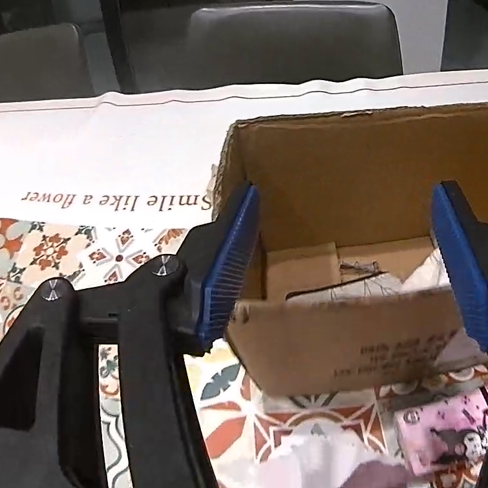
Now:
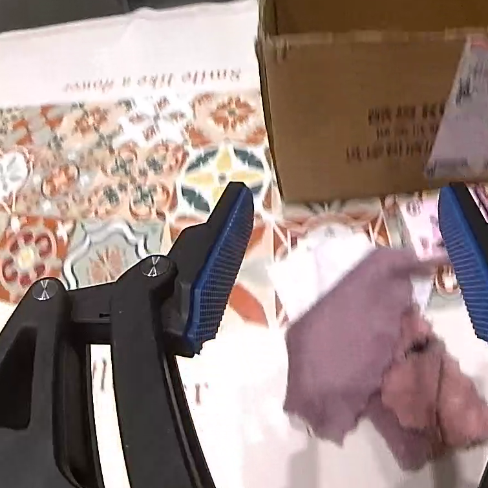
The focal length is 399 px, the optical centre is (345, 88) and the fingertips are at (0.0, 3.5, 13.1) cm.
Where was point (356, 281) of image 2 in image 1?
out of view
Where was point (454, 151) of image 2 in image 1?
[463, 355]
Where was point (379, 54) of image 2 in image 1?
[371, 315]
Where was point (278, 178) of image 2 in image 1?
[254, 381]
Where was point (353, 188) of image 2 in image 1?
[343, 385]
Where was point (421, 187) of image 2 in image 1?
[422, 375]
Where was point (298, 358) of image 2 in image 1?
out of view
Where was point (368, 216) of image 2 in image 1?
[360, 412]
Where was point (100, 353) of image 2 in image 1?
out of view
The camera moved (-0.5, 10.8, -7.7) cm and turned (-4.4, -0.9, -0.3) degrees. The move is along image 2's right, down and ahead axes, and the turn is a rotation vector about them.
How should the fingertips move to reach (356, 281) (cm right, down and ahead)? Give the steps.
Match in image 1: out of view, so can't triangulate
Estimated depth ≈ 22.8 cm
Right of the camera ≈ 0.7 cm
Down from the camera ≈ 12.0 cm
Offset = (right, down, depth) − fingertips = (0.7, 12.0, 22.8) − (0.0, 3.5, 13.1) = (0.7, 8.5, 9.7) cm
Is that point where the fingertips would close? no
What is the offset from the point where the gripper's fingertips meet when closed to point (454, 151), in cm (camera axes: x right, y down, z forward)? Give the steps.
Match in image 1: (463, 355)
Lens distortion: too large to triangulate
Estimated depth ≈ 29.8 cm
Right of the camera ≈ 8.5 cm
Down from the camera ≈ 4.9 cm
Offset = (right, down, depth) − fingertips = (8.5, 4.9, 29.8) − (0.0, 3.5, 13.1) = (8.5, 1.4, 16.7) cm
Is that point where the fingertips would close? no
